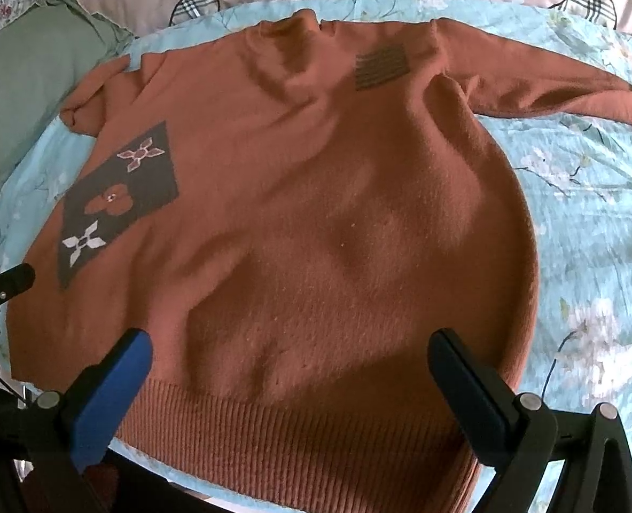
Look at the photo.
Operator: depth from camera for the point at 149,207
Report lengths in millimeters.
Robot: 284 millimeters
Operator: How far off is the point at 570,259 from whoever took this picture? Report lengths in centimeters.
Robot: 17.4 centimeters
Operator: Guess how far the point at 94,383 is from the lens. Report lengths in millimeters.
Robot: 70 millimeters
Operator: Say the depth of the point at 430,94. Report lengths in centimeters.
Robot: 28.3 centimeters
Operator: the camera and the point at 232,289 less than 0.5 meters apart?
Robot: yes
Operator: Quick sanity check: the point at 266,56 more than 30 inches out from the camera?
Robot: no
